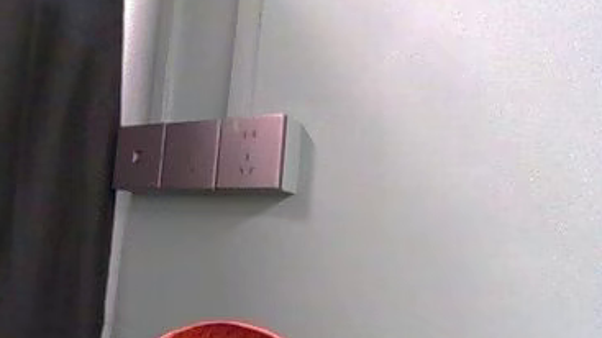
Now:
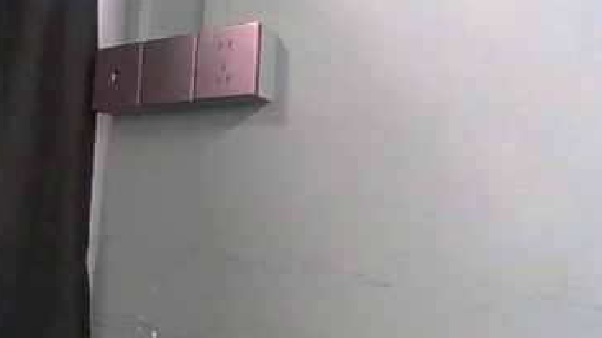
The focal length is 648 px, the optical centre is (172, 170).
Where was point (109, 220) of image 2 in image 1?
[125, 301]
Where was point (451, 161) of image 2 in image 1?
[481, 274]
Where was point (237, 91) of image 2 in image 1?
[259, 183]
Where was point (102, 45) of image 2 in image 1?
[124, 123]
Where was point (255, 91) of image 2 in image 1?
[278, 184]
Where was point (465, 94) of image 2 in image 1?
[496, 205]
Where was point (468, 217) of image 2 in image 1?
[498, 335]
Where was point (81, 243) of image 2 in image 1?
[96, 324]
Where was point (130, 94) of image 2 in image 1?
[151, 175]
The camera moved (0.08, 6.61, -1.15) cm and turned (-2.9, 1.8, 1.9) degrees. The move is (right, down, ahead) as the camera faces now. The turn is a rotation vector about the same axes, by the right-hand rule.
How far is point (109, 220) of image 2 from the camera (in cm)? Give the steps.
In image 1: (125, 301)
Lens distortion: small
Corrected for the turn = (125, 301) rotated by (2.9, -1.8, -1.9) degrees = (109, 269)
Parallax in y = 269 - 220 = 49 px
Pixels from centre = 269 - 170 = 99 px
Depth = (focal length * move down - pixels from centre * move ahead) / parallax = (648 * 6.61 - 99 * (-1.15)) / 49 = (4283.28 - (-113.85)) / 49 = 4397.13 / 49 = 89.7 cm
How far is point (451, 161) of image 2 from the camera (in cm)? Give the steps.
In image 1: (481, 274)
Lens distortion: small
Corrected for the turn = (481, 274) rotated by (2.9, -1.8, -1.9) degrees = (457, 230)
Parallax in y = 230 - 161 = 69 px
Pixels from centre = 230 - 170 = 60 px
Depth = (focal length * move down - pixels from centre * move ahead) / parallax = (648 * 6.61 - 60 * (-1.15)) / 69 = (4283.28 - (-69)) / 69 = 4352.28 / 69 = 63.1 cm
